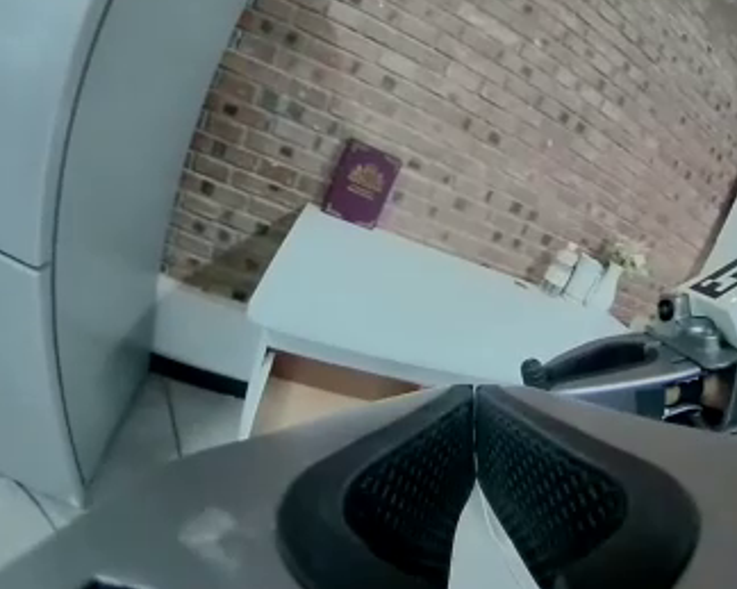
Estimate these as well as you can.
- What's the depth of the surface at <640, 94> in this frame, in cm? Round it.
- I'd say 84 cm.
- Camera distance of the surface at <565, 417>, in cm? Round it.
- The surface at <565, 417> sits about 8 cm away.
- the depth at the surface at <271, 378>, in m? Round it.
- Roughly 0.69 m from the viewpoint.
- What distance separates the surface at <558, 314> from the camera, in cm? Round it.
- Roughly 96 cm.
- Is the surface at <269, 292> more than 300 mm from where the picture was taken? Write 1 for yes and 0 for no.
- 1
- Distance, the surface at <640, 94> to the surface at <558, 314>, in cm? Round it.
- Close to 88 cm.
